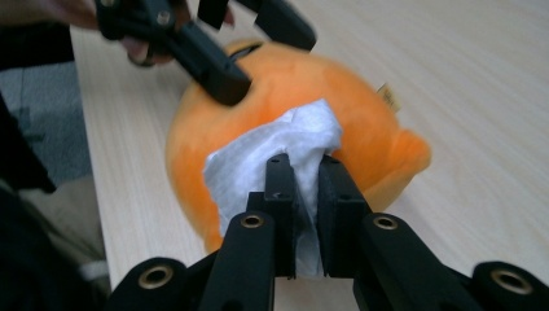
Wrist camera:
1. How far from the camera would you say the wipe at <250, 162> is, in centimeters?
It's about 9.0 cm away.
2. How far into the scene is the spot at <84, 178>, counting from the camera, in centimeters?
Somewhere near 31.4 cm.
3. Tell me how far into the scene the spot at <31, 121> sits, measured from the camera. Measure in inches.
About 46.4 in from the camera.
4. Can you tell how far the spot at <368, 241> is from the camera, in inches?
Looks like 2.5 in.
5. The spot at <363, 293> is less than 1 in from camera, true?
No
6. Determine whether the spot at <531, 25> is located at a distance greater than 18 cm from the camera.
Yes
